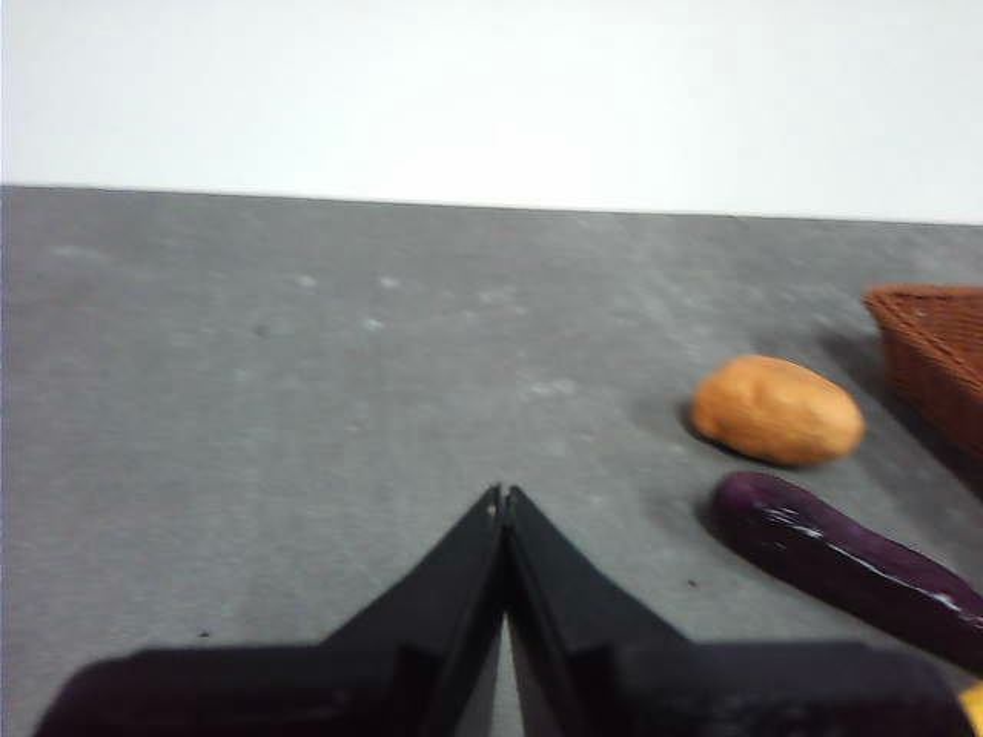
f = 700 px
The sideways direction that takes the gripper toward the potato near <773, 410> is right.
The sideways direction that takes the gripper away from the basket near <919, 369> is left.
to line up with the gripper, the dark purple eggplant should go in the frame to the left.
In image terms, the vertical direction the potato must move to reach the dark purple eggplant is down.
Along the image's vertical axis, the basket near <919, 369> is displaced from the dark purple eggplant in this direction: up.
